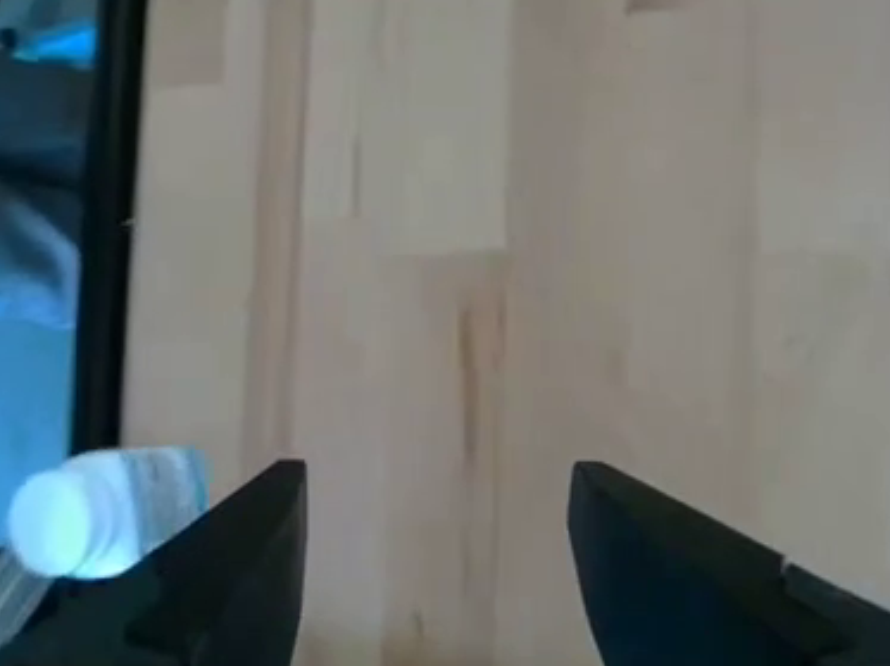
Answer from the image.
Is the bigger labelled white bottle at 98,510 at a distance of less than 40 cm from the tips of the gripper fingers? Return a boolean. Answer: true
